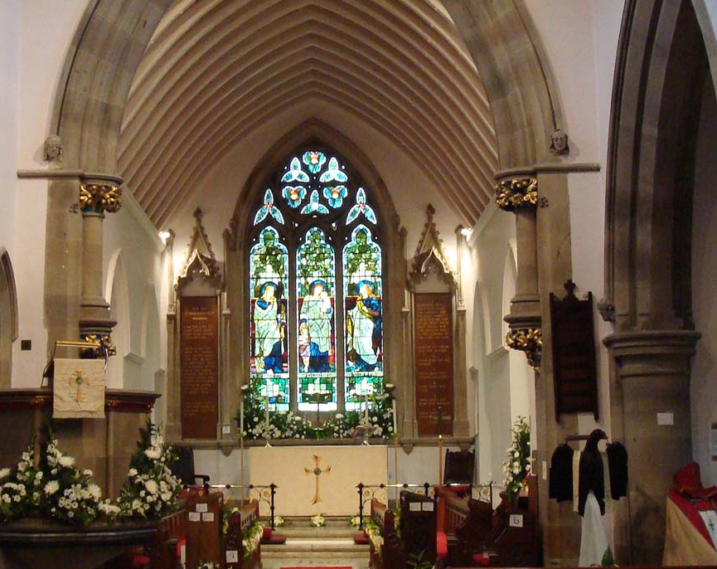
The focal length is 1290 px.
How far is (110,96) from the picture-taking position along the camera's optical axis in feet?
36.5

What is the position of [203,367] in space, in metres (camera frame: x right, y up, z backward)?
(-2.35, -1.26, -19.55)

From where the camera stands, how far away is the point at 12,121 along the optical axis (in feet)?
35.4

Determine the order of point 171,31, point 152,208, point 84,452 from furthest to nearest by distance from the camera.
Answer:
point 152,208 → point 171,31 → point 84,452

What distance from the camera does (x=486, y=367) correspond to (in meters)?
18.1

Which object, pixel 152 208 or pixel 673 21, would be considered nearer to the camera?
pixel 673 21

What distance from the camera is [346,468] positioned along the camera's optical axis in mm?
17921

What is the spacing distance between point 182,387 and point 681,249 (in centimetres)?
1083

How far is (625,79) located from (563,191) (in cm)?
119

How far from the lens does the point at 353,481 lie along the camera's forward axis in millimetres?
17897

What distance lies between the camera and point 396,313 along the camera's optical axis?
19831 mm

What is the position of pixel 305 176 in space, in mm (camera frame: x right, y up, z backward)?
(-839, 1710, -20352)

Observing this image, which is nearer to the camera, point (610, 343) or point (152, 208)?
point (610, 343)

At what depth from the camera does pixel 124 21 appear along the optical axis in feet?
36.7

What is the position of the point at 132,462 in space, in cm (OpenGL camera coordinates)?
(-159, -125, -906)

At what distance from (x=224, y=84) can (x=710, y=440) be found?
29.3 feet

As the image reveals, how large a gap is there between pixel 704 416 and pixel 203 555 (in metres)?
4.21

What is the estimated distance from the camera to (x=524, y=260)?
426 inches

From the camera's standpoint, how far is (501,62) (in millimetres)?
11072

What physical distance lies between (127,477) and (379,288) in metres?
11.5

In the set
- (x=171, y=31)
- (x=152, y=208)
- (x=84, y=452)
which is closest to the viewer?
(x=84, y=452)

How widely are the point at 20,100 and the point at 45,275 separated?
1566mm

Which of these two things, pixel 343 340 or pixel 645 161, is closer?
pixel 645 161
